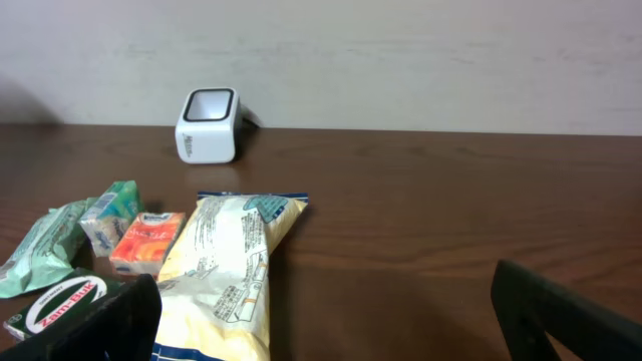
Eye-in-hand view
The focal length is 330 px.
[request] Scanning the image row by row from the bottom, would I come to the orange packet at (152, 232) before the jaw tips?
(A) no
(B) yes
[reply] (A)
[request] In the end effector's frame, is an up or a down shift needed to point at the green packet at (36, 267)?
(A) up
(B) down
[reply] (B)
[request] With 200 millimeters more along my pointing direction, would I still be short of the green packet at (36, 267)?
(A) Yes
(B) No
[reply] (B)
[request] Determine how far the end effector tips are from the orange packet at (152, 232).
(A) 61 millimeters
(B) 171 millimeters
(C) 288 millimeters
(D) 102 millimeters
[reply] (C)
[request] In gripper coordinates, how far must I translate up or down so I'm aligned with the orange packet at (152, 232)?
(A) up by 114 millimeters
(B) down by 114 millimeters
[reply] (B)
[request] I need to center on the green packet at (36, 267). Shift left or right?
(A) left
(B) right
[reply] (A)
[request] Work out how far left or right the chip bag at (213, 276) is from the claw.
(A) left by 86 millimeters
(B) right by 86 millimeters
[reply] (A)
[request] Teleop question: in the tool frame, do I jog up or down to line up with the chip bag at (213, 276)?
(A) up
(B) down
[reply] (B)
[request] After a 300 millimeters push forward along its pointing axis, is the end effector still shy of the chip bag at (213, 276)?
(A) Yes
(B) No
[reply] (B)
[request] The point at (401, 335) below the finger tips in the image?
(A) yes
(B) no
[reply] (A)
